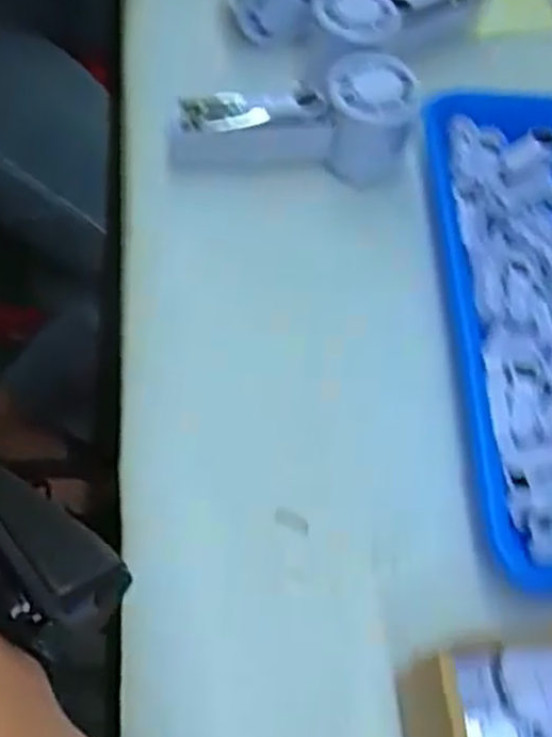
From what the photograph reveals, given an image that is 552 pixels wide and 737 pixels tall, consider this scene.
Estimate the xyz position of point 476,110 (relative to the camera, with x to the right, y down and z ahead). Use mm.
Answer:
(134, -172, 542)

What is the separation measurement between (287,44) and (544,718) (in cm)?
45.2

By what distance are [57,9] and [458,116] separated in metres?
0.499

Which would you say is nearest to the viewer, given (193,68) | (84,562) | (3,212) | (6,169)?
(84,562)

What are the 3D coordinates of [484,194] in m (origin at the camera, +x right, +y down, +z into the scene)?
(0.131, -0.110, 0.512)

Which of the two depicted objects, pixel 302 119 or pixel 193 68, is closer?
pixel 302 119

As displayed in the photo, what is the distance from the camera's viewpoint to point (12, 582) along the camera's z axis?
0.249 metres

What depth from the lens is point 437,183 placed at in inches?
20.26

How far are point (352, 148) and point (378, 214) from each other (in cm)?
4.6

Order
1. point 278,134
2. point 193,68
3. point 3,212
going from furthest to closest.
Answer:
point 3,212 > point 193,68 > point 278,134

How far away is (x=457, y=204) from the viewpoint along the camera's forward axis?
0.522m

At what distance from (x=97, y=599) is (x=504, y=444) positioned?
0.250 m

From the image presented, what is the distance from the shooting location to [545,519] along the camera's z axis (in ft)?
1.338

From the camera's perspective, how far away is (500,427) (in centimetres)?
43.6

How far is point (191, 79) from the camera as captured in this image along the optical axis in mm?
649

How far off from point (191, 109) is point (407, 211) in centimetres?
15.0

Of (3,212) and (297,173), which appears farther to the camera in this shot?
(3,212)

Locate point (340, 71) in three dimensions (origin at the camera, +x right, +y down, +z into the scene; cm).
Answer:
(3.9, -18.1, 49.2)

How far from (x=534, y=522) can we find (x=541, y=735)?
104mm

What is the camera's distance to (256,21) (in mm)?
553

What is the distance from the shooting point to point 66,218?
803 millimetres

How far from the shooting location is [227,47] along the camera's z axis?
0.596 meters

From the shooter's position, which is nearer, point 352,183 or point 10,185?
point 352,183
